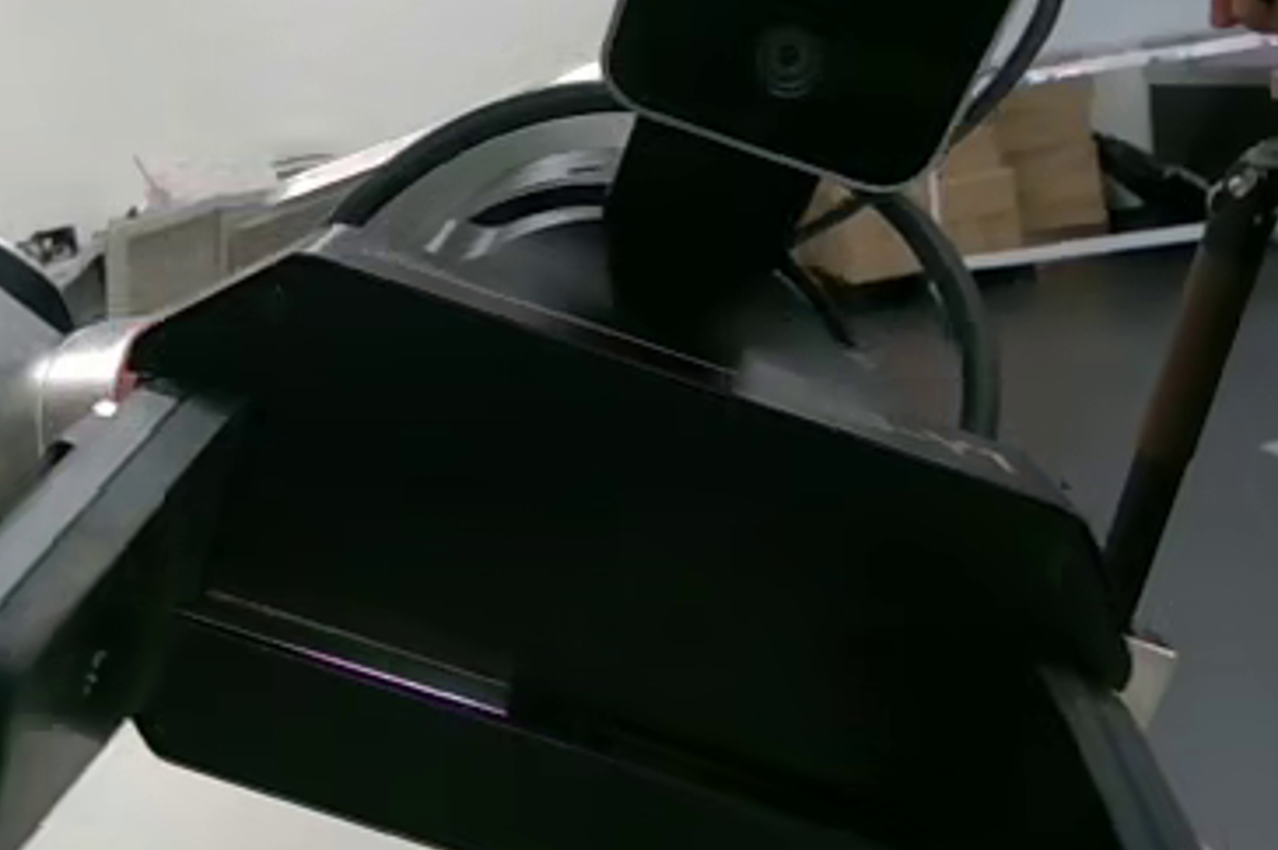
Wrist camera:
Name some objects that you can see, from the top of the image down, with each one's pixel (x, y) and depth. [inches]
1. cardboard box: [1052, 113]; 190.9 in
2. cardboard box: [1059, 190]; 193.3 in

